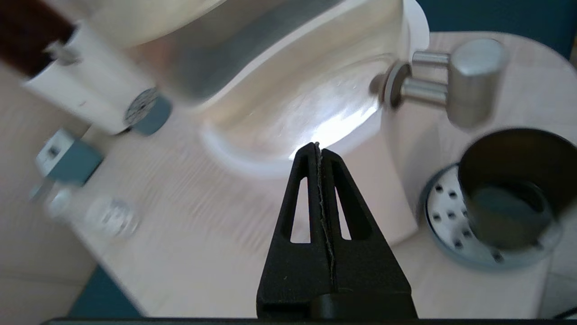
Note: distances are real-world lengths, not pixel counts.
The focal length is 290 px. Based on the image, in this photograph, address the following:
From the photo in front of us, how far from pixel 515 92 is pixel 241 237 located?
46.9cm

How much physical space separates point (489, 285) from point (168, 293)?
484 mm

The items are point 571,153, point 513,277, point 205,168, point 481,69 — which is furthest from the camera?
point 205,168

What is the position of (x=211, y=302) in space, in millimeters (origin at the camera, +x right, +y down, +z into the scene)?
(-121, 216, 461)

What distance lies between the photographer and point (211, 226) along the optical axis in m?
0.545

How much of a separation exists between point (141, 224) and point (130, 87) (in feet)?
1.318

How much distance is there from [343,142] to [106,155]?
0.882 meters

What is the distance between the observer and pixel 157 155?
74.4 centimetres

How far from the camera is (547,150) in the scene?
23.2 cm

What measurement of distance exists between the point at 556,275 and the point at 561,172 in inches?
6.05

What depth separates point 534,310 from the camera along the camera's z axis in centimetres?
28.9

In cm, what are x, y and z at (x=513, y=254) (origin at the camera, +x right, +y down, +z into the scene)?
(23.5, 9.2, 30.0)

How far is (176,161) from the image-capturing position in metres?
0.693

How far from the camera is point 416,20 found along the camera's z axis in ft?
0.766

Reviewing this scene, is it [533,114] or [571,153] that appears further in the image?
[533,114]

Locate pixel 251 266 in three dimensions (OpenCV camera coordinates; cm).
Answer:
(-5.8, 15.9, 46.2)

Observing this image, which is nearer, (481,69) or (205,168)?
(481,69)

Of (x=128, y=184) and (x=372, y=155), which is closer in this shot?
(x=372, y=155)

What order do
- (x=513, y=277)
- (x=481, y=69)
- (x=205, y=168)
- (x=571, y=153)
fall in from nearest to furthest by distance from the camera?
(x=481, y=69)
(x=571, y=153)
(x=513, y=277)
(x=205, y=168)

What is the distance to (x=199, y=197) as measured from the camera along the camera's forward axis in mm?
597

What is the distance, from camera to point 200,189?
606mm

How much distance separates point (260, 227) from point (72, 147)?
0.656 m

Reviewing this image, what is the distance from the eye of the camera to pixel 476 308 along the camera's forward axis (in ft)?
1.016
